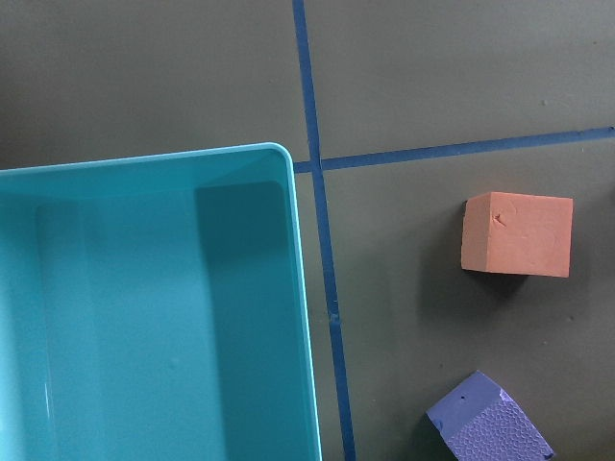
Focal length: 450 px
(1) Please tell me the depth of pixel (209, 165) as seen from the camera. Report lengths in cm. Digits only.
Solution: 31.9
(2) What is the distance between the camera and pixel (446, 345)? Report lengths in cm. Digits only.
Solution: 39.2
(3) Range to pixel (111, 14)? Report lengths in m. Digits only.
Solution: 0.396
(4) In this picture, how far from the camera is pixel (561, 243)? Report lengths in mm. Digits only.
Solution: 335
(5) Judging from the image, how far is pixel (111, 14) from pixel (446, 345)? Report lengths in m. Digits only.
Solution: 0.416
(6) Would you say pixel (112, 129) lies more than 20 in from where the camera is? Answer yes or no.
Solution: No
